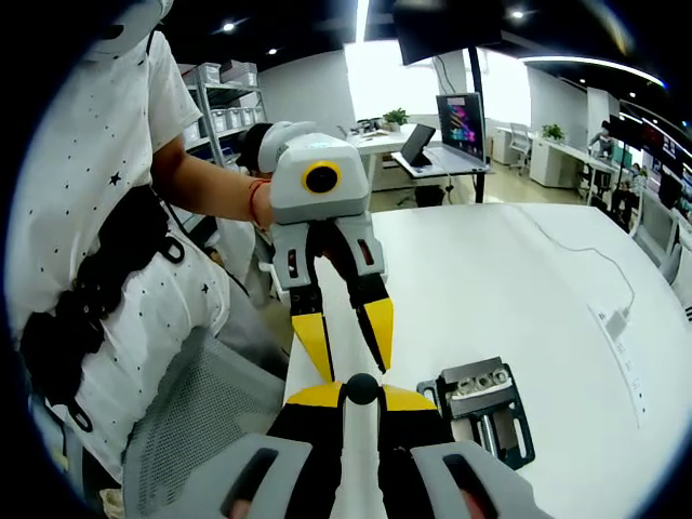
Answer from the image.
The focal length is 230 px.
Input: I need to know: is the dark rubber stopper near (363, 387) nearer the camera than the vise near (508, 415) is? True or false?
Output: True.
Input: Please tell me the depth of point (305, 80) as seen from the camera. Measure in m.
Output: 2.870 m.
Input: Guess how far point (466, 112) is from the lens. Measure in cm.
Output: 51.9 cm.
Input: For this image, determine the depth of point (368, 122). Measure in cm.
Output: 289.3 cm.
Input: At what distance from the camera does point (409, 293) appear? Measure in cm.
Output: 39.1 cm.
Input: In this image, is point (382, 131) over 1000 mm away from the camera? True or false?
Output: True.
